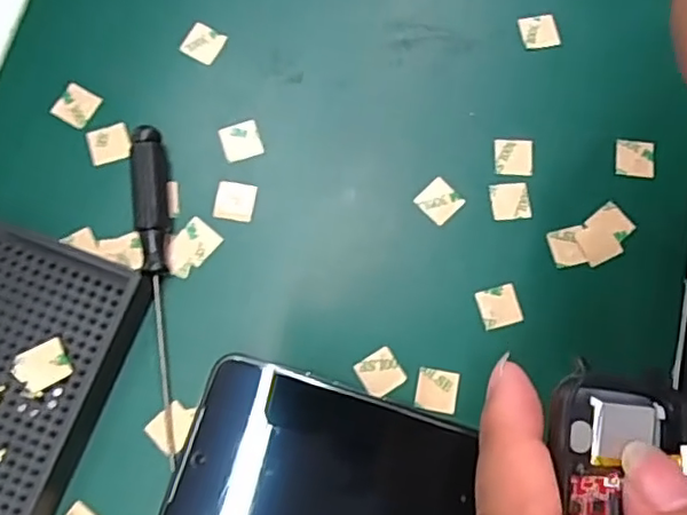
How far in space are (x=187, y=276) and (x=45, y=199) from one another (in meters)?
0.07

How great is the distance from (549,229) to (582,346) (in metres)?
0.05

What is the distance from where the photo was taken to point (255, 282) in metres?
0.26

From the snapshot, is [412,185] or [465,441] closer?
[465,441]

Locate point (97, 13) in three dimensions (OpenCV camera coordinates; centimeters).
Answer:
(-10.8, -10.8, 29.4)

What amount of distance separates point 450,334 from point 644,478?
0.378ft

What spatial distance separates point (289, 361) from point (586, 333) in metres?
0.12

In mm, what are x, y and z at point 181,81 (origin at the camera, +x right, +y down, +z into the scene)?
(-68, -74, 281)

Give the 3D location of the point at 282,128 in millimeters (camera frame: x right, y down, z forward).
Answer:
(-26, -54, 279)

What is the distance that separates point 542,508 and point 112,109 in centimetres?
22.7

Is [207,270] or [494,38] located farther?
[494,38]

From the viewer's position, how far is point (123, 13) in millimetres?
295

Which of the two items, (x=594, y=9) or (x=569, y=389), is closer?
(x=569, y=389)

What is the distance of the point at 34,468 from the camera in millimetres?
233

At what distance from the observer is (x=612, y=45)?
0.960 ft

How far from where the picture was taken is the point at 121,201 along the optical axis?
268 mm

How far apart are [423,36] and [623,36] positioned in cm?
8.9

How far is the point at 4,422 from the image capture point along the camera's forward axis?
0.23 m

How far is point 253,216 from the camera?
27.0 centimetres

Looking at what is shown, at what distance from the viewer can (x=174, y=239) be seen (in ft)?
0.87

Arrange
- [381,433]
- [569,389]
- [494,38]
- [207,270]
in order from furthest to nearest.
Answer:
1. [494,38]
2. [207,270]
3. [381,433]
4. [569,389]

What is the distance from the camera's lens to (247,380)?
23.9cm

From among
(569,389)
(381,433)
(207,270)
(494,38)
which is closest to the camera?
(569,389)
